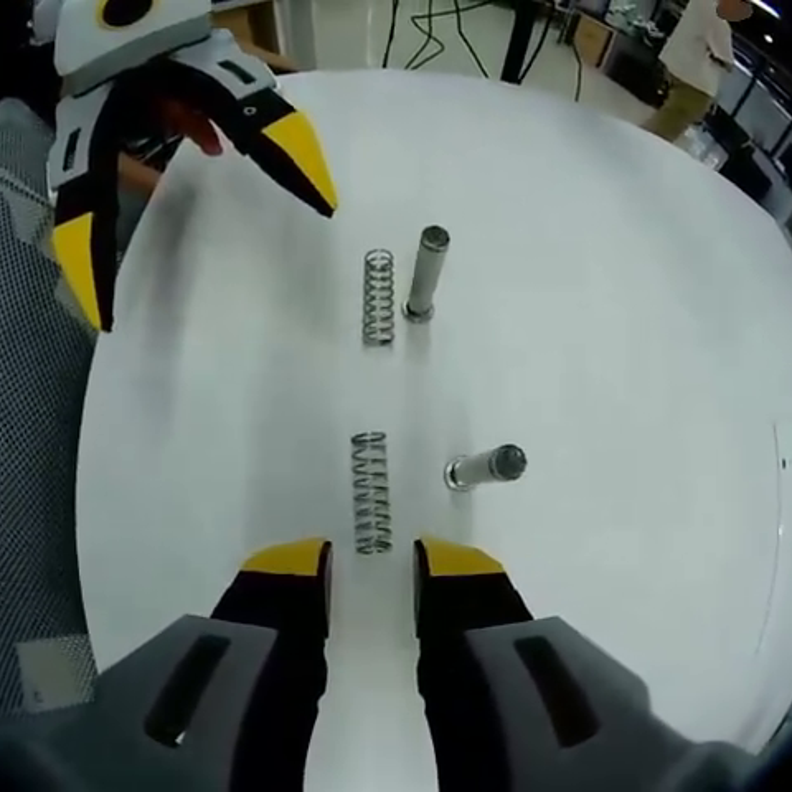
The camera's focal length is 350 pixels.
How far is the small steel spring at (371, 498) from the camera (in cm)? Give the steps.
Real span ≈ 5.5 cm
Edge pixels: (368, 432), (374, 551)
Apparent span = √((374 − 368)² + (551 − 432)²) = 119 px
Distance = focal length × real span ÷ apparent span = 350 × 5.5 ÷ 119 = 16.2 cm
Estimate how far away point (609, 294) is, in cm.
18.5
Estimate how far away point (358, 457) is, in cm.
15.7
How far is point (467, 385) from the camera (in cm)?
16.7
